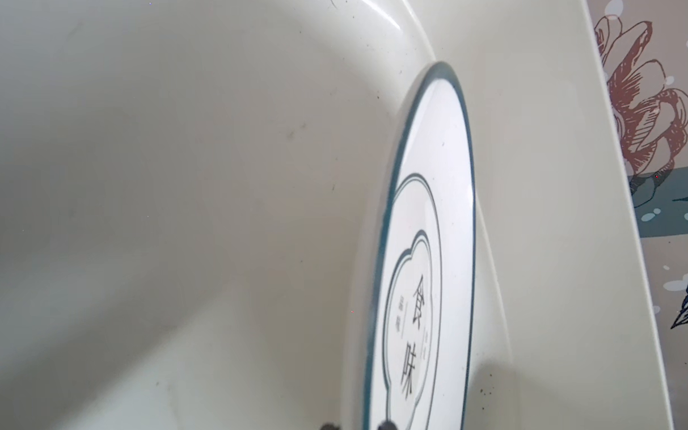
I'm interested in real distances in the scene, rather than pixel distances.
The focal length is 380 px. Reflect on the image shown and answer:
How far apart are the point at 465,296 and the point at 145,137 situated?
0.149 meters

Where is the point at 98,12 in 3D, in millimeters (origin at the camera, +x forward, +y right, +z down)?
(114, -70, -54)

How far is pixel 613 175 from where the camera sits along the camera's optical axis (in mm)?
189

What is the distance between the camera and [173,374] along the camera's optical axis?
0.386 feet

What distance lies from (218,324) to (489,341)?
0.168 metres

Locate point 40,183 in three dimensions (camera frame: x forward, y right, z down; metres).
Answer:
(0.101, -0.078, -0.008)

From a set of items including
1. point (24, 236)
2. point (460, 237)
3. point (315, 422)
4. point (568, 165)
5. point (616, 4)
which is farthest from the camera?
point (616, 4)

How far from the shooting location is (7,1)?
0.100m

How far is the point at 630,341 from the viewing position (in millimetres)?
196

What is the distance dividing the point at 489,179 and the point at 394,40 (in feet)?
0.299

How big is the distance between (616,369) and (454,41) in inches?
7.38

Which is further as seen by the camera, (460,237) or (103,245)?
(460,237)

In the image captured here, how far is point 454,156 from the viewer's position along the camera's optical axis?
16.1cm

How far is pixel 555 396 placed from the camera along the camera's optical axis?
0.219 meters

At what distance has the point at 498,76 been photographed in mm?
205

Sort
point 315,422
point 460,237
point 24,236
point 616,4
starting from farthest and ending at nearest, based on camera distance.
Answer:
point 616,4, point 460,237, point 315,422, point 24,236

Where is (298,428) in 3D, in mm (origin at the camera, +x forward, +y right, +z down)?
(143, -17, 74)

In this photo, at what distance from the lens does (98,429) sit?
4.09 inches

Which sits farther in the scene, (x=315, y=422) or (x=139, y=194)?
(x=315, y=422)

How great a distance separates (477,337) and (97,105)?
8.21 inches

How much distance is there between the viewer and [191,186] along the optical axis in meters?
0.128

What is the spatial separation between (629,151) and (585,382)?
37.8cm

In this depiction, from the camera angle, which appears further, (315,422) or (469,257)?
(469,257)
